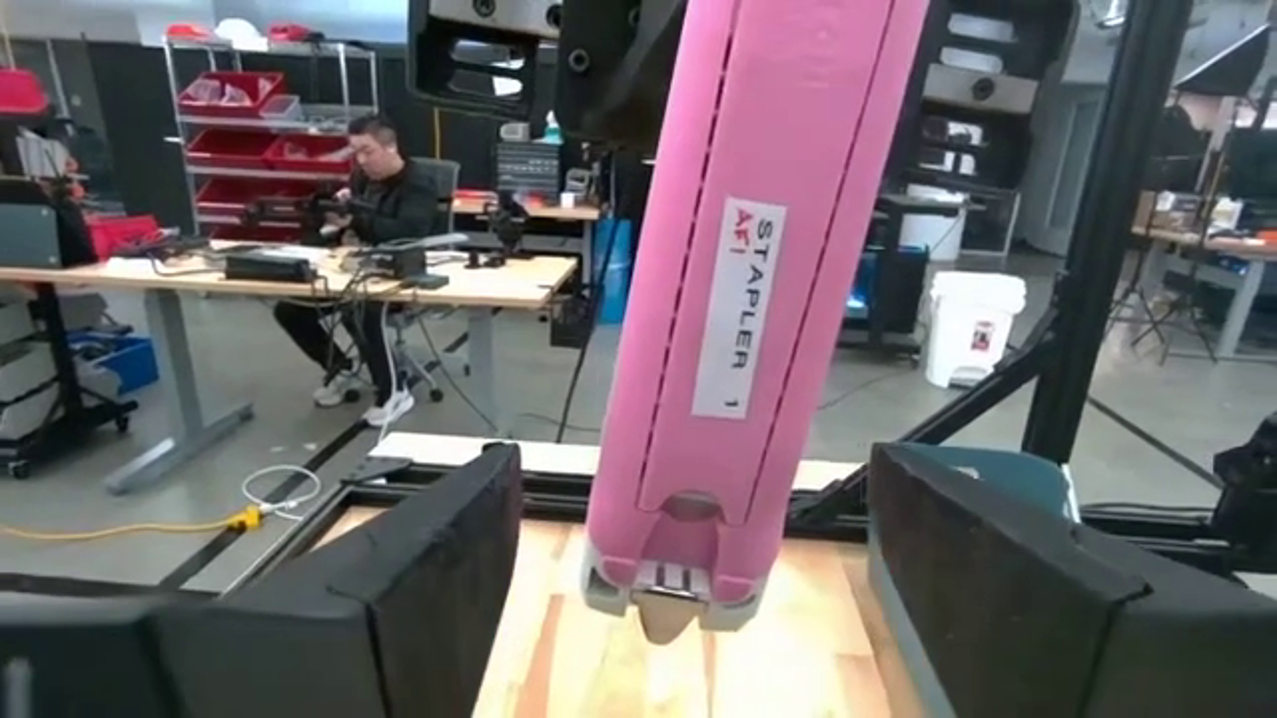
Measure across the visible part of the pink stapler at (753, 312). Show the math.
True span ≈ 3.5 cm
Opposite edges: (633, 286), (836, 331)
Span in the image = √((836 − 633)² + (331 − 286)²) = 208 px
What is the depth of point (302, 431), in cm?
290.2
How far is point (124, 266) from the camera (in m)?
2.151
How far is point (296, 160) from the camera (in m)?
4.592
